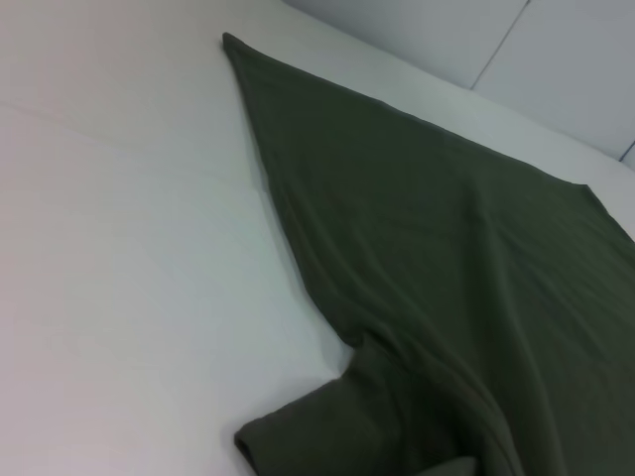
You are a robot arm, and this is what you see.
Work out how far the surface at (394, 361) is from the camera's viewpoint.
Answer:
30.8cm.
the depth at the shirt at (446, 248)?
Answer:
45.5cm.
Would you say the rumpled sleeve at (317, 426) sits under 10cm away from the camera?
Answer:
Nope.
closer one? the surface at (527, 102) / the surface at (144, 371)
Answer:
The surface at (144, 371).
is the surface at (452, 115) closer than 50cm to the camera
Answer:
Nope.
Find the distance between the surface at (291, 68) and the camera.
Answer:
63.5cm.
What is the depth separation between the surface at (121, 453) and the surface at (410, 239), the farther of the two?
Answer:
24.0cm.
